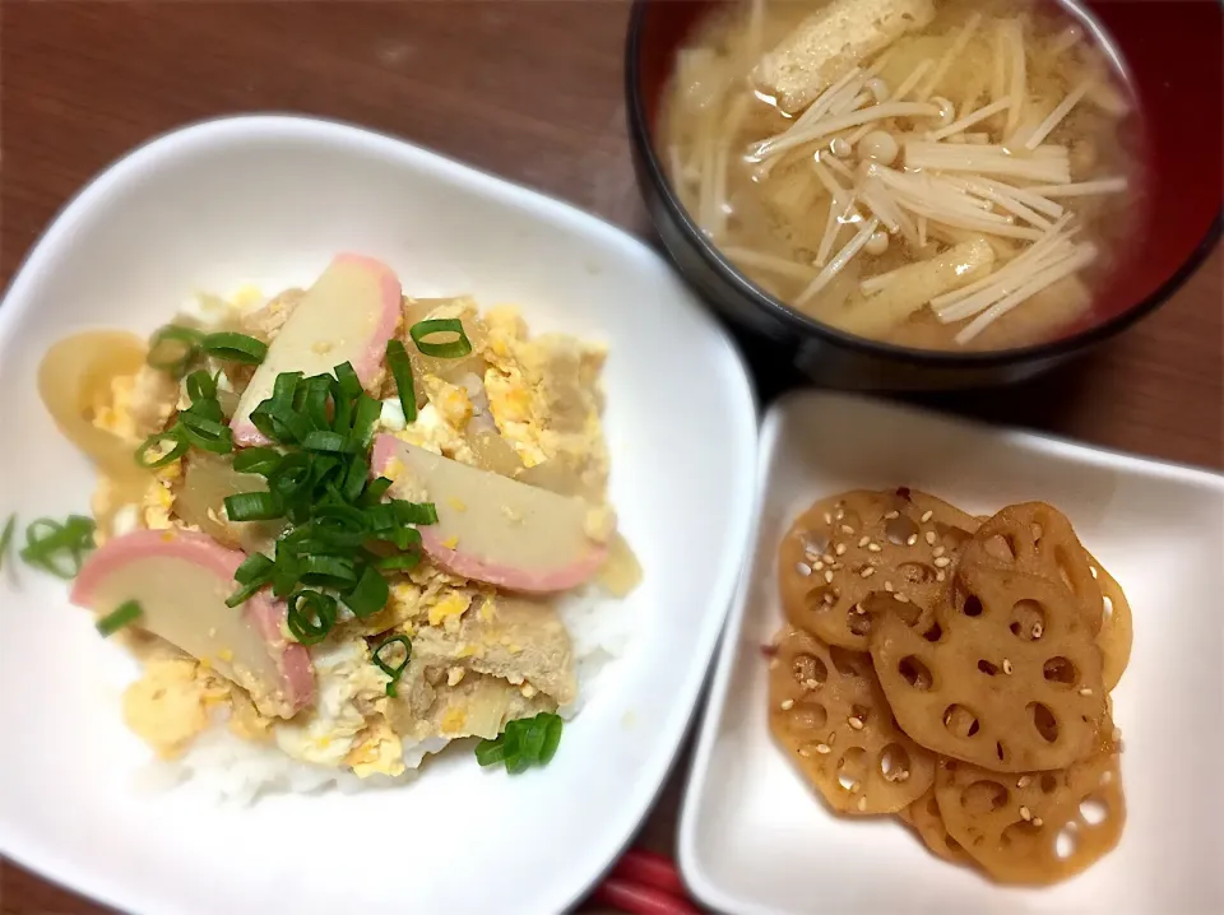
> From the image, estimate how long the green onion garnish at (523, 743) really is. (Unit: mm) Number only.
19
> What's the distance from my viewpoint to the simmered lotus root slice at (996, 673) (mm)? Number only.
269
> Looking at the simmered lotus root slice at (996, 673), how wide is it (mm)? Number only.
49
